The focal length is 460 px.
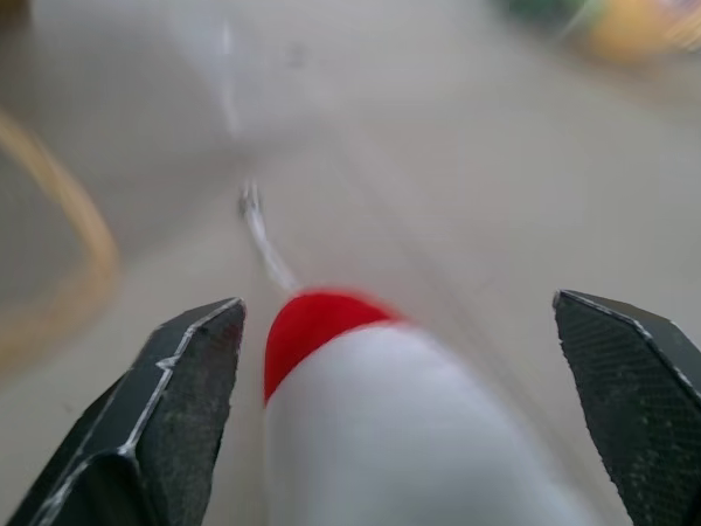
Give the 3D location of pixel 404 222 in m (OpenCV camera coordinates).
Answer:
(0.021, -0.016, 0.178)

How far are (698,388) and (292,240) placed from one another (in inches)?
4.93

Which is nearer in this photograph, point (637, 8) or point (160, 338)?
point (160, 338)

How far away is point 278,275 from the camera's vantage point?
15.5 centimetres

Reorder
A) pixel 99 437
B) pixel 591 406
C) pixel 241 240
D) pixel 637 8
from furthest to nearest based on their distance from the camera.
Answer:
pixel 637 8
pixel 241 240
pixel 591 406
pixel 99 437

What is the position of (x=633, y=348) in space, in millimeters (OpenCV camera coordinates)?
(46, 14, 73)

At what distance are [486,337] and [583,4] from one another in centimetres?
23.9

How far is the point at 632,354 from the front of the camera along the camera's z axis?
0.073 m

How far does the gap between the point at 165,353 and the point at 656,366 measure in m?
0.074

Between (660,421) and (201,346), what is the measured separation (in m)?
0.072

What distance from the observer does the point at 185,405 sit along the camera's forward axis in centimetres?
7.0

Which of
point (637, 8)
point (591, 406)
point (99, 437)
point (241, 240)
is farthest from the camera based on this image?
point (637, 8)

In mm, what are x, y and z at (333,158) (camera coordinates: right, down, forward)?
(-7, -43, 189)

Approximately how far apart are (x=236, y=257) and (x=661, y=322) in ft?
0.396

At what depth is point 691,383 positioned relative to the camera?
2.46 inches

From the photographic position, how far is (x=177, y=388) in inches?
2.67

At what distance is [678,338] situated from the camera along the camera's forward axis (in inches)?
2.82

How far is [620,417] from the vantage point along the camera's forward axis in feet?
0.249

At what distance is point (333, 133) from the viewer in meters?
0.196

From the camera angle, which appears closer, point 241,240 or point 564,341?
point 564,341

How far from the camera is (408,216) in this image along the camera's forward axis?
0.180 meters

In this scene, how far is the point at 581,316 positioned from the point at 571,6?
0.270 metres

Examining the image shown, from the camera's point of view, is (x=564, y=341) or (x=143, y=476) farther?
(x=564, y=341)
